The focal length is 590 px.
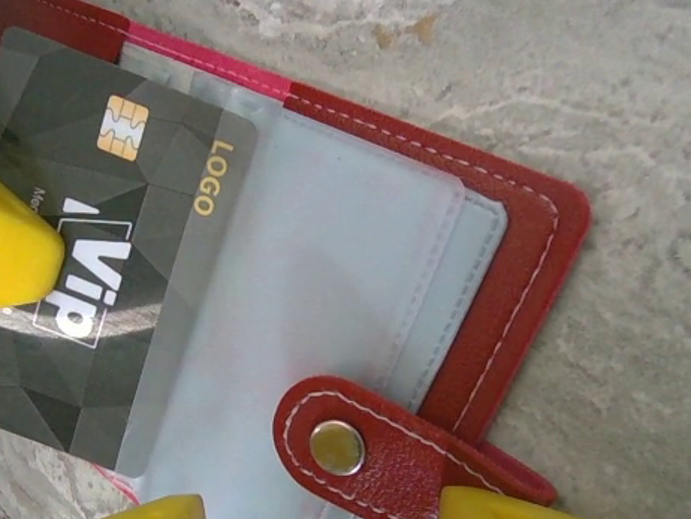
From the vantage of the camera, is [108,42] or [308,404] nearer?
[308,404]

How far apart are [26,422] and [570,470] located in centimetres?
10.9

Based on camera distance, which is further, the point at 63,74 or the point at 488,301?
the point at 63,74

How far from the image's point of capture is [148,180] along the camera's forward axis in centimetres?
11.5

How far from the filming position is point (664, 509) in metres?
0.081

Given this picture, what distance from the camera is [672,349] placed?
0.081 m

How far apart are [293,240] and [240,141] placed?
0.88 inches

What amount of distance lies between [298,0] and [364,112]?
28mm

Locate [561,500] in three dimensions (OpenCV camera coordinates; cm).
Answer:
(3.3, 3.7, 8.8)

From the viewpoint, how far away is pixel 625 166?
84mm

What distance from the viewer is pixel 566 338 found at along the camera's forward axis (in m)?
0.088

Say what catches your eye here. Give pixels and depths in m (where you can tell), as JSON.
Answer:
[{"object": "clear pocket", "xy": [331, 296]}, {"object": "dark card", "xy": [91, 289], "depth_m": 0.119}]

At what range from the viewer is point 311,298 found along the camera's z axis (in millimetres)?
109

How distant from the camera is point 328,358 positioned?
108 millimetres

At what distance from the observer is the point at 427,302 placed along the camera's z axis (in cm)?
9.9

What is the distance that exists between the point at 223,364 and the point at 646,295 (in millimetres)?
78

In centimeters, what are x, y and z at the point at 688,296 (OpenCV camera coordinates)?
(4.6, 0.5, 8.0)

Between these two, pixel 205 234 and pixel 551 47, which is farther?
pixel 205 234
